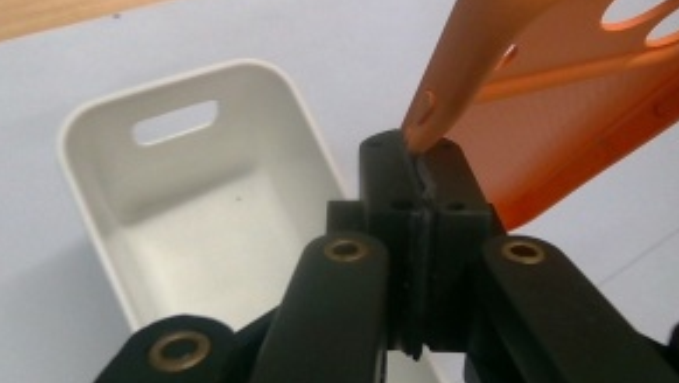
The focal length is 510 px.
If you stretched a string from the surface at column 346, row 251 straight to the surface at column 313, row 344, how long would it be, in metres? around 0.025 metres
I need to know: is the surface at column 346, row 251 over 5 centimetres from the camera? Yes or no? yes
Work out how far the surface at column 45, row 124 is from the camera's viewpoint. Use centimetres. around 29.3 centimetres
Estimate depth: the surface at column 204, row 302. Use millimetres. around 272 millimetres
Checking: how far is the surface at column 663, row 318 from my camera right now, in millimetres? around 327 millimetres
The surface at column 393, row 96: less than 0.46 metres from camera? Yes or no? yes
